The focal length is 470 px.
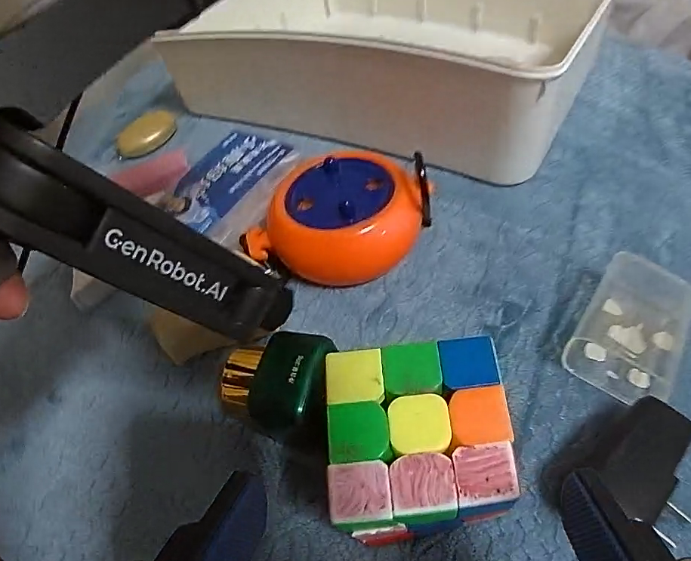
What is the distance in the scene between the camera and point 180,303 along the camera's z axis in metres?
0.117

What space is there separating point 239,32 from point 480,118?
16.4 centimetres

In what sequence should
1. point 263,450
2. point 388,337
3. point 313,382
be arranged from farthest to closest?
1. point 388,337
2. point 263,450
3. point 313,382

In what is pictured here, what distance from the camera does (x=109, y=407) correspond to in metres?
0.207

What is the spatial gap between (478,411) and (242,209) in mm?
162

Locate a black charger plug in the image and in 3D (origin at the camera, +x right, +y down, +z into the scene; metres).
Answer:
(647, 457), at (0.108, 0.061, 0.133)

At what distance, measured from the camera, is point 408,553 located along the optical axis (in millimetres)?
149

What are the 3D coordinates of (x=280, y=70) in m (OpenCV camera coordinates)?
(-0.045, -0.135, 0.277)

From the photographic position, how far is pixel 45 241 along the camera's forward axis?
0.274 feet

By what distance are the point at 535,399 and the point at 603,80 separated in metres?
0.313

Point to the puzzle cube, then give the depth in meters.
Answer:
(421,423), 0.128 meters

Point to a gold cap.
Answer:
(240, 377)

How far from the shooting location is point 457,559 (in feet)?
0.471

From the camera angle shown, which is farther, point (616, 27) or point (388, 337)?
point (616, 27)

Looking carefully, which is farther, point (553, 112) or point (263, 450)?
point (553, 112)

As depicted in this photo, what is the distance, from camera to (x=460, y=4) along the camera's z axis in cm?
39.2

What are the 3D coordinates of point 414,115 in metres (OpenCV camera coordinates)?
(0.036, -0.094, 0.251)

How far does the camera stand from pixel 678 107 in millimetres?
308

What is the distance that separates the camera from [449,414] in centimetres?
12.9

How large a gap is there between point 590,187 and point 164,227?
0.244 m
